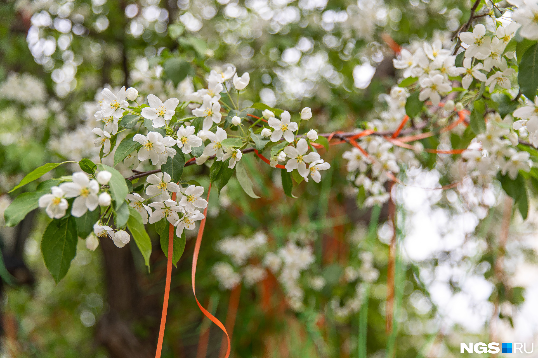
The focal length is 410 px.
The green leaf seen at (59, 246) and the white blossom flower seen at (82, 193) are 6.0 cm apart.
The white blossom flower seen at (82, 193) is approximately 3.3 cm in width.
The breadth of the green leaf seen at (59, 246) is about 3.0 cm.
